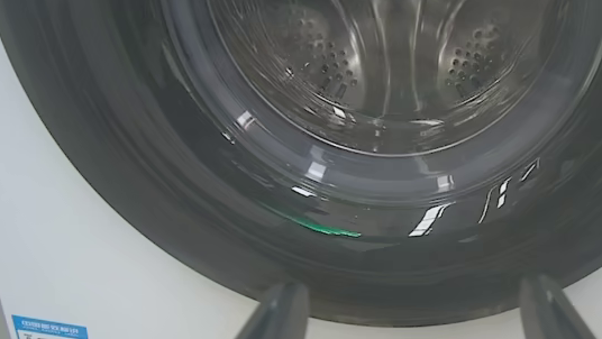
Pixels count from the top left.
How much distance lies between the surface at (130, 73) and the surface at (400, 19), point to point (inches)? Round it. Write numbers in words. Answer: eight inches
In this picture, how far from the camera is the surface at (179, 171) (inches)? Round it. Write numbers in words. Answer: seventeen inches
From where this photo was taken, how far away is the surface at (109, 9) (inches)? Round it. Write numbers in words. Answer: sixteen inches
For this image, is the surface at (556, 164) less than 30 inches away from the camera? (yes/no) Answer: yes
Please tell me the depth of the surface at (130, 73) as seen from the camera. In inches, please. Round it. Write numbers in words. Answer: sixteen inches
